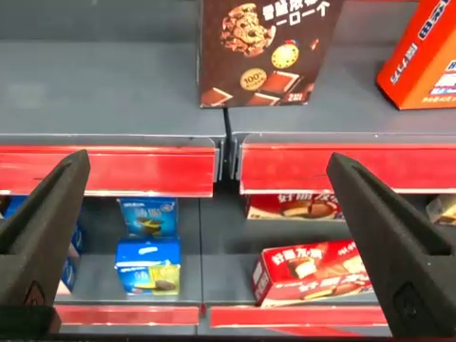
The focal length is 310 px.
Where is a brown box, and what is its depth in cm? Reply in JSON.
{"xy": [264, 36], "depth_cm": 20.9}
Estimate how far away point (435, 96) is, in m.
0.244
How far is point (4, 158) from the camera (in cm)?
23.3
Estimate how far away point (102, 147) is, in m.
0.231
